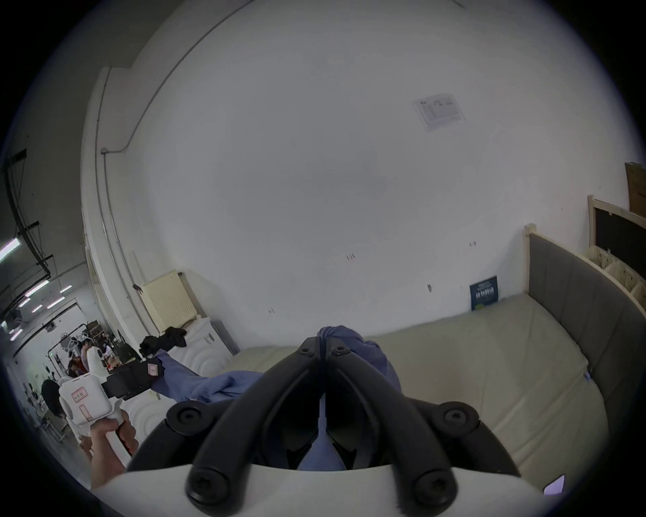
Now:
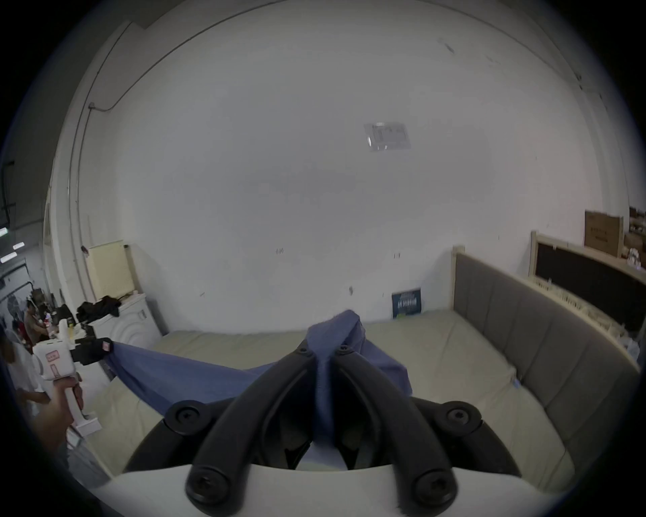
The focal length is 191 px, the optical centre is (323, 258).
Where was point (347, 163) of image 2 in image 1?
[404, 150]
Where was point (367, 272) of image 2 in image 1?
[443, 266]
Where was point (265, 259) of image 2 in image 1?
[334, 268]
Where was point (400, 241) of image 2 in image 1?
[473, 228]
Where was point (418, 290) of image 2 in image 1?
[494, 278]
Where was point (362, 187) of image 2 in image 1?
[426, 174]
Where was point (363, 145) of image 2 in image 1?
[415, 126]
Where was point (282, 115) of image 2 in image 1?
[317, 110]
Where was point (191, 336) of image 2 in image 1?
[264, 353]
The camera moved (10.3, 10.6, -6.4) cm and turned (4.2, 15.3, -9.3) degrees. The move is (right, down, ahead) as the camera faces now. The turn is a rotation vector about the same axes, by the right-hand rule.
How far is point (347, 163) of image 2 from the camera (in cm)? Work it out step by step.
Match in image 1: (404, 150)
Lens distortion: too large to triangulate
Depth by eye ≈ 88.3 cm
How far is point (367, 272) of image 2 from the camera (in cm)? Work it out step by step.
Match in image 1: (443, 266)
Lens distortion: too large to triangulate
Depth by eye ≈ 100.4 cm
